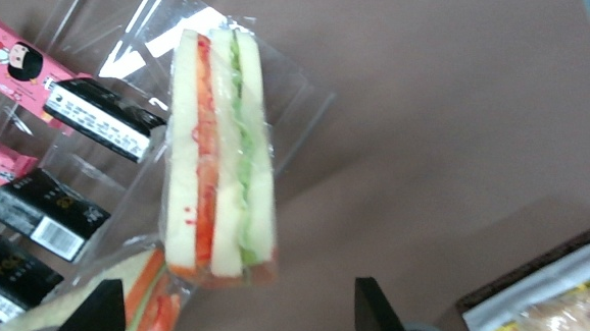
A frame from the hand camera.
1. To widen the gap between the sandwich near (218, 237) and the black packet near (35, 205), which way in the picture should the sandwich be slid, left or right?
A) left
B) right
B)
2. If a depth image from this camera shows near things brighter, would the black packet near (35, 205) appear darker than the sandwich?
A) no
B) yes
B)
3. If the sandwich and the black packet near (35, 205) were towed in a line straight toward the camera, would the sandwich be in front?
A) yes
B) no
A)
4. Making a two-panel strip of the black packet near (35, 205) and the sandwich arranged as they are in the photo, which panel goes on the left, the sandwich or the black packet near (35, 205)?
A) the sandwich
B) the black packet
B)
